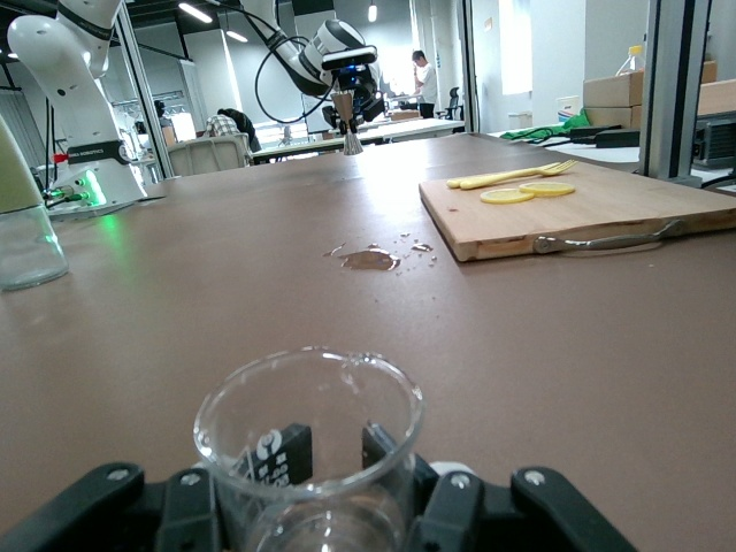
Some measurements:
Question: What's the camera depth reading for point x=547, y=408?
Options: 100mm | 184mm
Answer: 184mm

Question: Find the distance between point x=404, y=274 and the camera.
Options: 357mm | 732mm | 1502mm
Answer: 357mm

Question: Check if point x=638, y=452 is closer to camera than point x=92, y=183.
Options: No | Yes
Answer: Yes

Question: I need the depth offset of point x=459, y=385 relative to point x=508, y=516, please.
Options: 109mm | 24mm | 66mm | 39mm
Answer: 109mm

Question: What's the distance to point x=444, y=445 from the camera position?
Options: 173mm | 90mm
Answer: 173mm

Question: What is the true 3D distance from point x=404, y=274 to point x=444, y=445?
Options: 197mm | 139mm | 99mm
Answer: 197mm

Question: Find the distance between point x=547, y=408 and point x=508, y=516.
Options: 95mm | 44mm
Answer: 95mm

